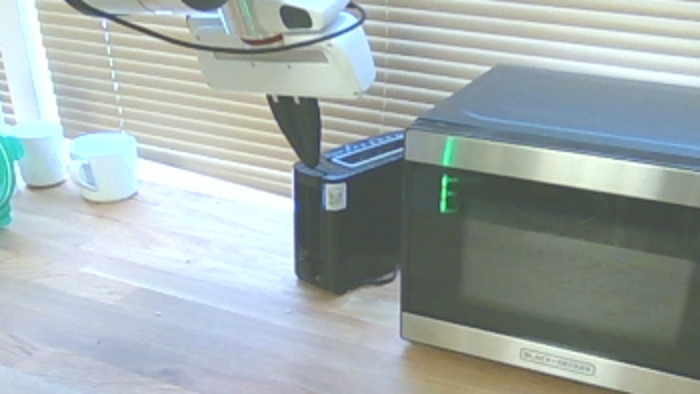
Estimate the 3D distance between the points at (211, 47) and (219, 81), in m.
0.039
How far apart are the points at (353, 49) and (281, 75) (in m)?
0.095
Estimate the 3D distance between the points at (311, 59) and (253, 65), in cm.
7.3
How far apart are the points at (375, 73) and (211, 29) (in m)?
0.172
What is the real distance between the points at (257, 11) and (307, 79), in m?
0.085
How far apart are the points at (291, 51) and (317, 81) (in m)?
0.037
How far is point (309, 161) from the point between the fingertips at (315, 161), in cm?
1.1
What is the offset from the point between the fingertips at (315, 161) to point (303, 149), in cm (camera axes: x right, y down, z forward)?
-1.1, -0.9, -2.0
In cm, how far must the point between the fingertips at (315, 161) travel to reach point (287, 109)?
7.4
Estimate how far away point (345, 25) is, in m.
0.726
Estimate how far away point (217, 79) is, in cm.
83.3
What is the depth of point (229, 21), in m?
0.737
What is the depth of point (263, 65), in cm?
79.0
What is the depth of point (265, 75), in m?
0.799
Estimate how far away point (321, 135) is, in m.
0.860
